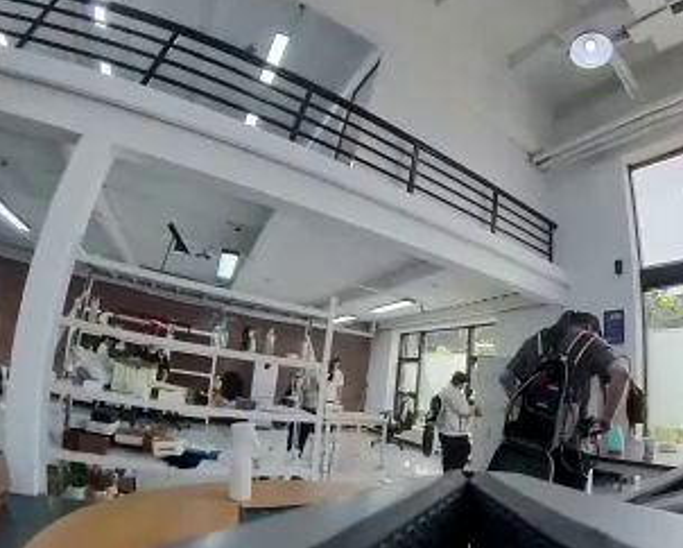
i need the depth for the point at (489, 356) 15.8 ft or so.
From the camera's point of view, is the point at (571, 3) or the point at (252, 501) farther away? That would be the point at (571, 3).
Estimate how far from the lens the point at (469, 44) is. Estimated at 13.0 ft.
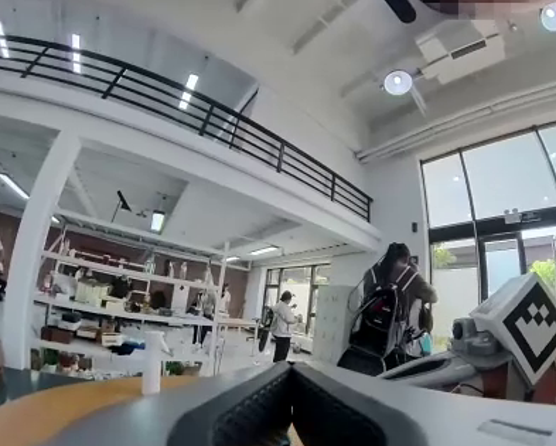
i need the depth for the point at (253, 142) 10.4 ft or so.
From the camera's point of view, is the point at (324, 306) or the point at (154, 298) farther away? That would be the point at (154, 298).
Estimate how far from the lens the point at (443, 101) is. Estimated at 11.1 ft.
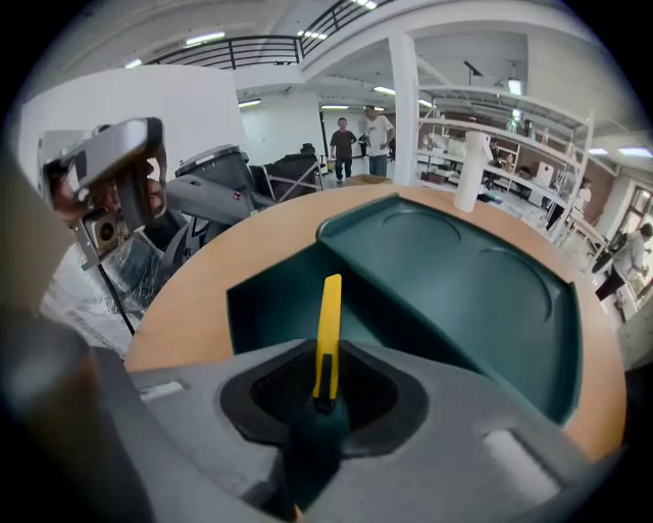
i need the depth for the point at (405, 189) 1.5 ft or so.
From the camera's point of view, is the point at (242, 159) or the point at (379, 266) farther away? That would be the point at (242, 159).
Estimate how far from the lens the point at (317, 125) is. Estimated at 11.5 ft.
